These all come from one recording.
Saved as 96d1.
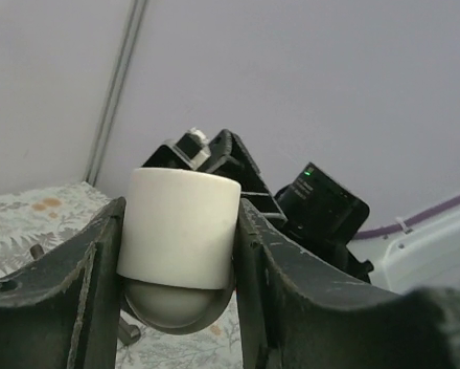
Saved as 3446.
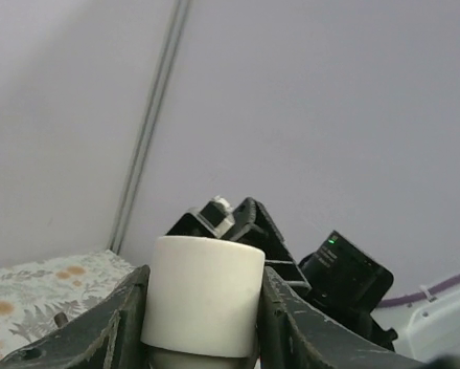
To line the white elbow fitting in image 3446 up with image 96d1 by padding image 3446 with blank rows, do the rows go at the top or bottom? Bottom
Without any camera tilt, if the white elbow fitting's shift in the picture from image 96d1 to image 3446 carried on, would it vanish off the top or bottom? Bottom
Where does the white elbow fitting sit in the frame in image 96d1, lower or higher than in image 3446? Higher
